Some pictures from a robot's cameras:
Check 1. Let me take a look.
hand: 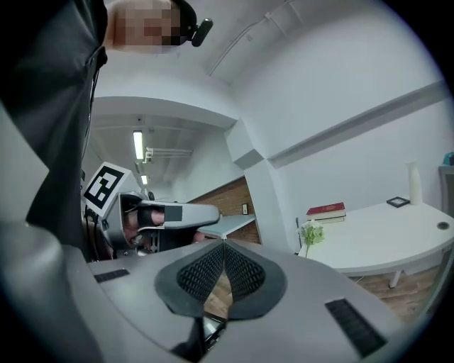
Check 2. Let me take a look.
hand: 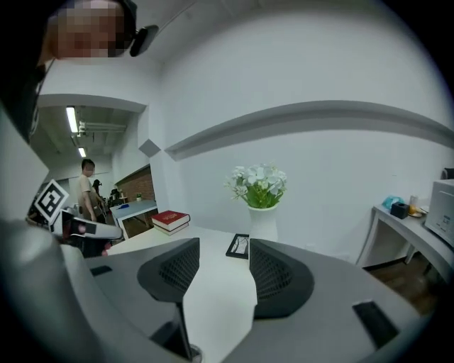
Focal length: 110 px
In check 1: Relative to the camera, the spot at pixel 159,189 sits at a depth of 527 cm.
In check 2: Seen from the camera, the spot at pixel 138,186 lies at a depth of 229 cm.
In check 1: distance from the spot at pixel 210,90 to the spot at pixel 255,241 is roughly 256 cm
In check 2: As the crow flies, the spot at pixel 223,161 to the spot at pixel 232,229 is 69 cm.
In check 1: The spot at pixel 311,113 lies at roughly 81 cm from the camera.
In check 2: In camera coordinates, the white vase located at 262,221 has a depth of 25 cm.
